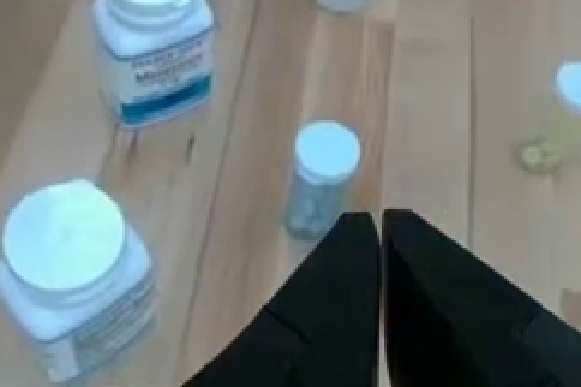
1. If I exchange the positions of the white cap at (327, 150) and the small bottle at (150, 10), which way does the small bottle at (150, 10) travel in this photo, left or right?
right
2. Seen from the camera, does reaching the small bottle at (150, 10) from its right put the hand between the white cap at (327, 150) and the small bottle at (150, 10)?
yes
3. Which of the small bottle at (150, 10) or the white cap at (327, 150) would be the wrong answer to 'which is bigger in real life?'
the white cap
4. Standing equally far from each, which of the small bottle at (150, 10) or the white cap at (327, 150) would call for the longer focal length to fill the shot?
the white cap
